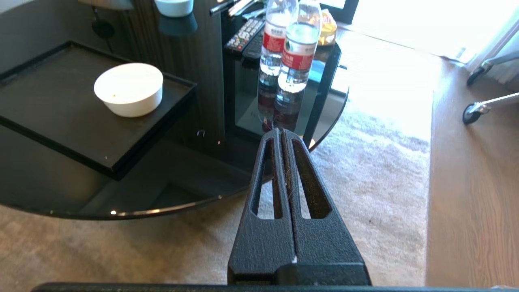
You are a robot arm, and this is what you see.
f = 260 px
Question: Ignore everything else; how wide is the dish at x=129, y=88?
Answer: 11.9 centimetres, roughly.

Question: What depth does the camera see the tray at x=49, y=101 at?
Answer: 49.5 centimetres, roughly.

